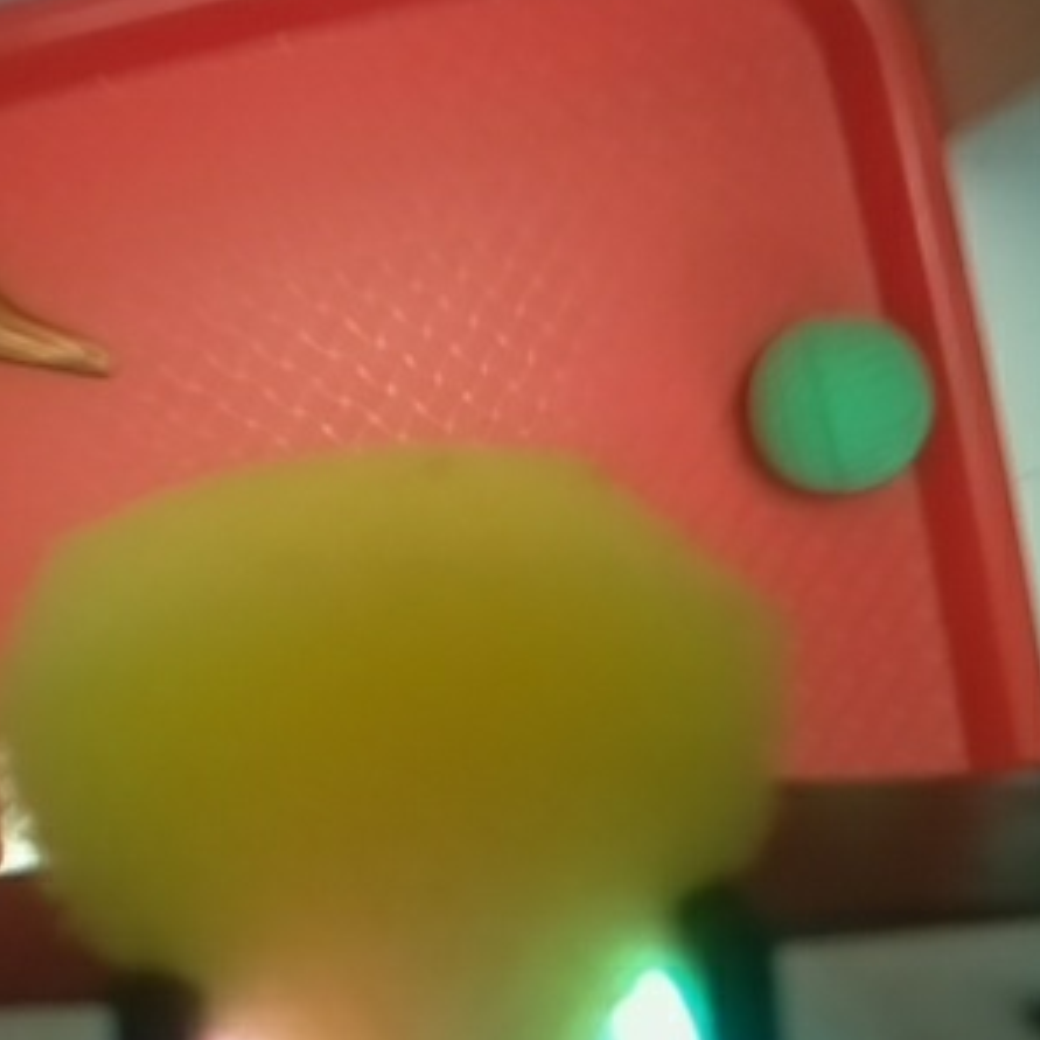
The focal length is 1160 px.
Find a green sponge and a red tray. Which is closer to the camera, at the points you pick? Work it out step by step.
Green sponge: at (838, 386), depth ~ 25.2 cm
Red tray: at (495, 166), depth ~ 28.2 cm
Depths: 25.2 < 28.2
Answer: green sponge
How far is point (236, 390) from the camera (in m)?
0.283
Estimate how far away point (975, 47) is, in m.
0.248
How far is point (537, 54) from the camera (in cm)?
28.1
